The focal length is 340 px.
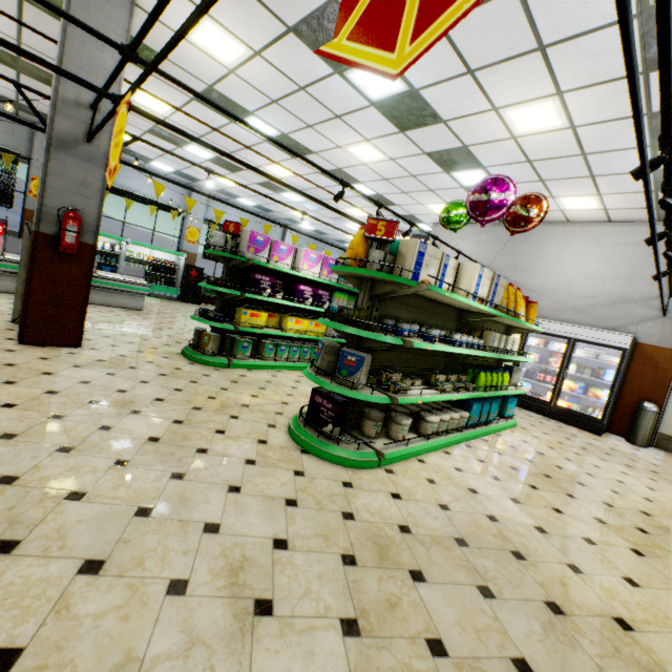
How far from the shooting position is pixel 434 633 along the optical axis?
1.75 m

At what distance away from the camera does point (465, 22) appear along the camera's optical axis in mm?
3867

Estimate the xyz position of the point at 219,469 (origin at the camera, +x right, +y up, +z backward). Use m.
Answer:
(-0.95, -1.10, -2.76)

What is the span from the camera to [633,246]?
798 cm

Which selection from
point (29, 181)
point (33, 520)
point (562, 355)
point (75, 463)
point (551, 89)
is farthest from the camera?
point (29, 181)

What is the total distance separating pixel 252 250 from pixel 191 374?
2.31m

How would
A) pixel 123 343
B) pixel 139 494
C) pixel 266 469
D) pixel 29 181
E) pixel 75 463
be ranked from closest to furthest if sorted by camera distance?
pixel 139 494, pixel 75 463, pixel 266 469, pixel 123 343, pixel 29 181

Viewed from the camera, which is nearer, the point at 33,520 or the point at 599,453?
the point at 33,520

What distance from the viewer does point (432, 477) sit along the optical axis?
11.6 feet

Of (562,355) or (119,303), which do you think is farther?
(119,303)

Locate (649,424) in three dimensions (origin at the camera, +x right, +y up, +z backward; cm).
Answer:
(670, -190, -719)

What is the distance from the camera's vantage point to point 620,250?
8.15m

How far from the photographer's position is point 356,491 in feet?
9.55

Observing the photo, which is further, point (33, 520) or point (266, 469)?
point (266, 469)

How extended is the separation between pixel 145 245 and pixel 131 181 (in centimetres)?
260

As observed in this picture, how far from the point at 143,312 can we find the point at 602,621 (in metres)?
10.7

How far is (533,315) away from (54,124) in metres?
8.13

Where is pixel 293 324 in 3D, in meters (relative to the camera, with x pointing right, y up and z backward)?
(-0.84, 0.22, -6.67)

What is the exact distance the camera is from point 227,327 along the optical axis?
5.74 m

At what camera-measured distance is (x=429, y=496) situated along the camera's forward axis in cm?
313

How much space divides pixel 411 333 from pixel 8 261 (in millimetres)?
9354

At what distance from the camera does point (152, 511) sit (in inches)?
84.0

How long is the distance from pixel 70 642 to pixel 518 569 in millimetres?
2621
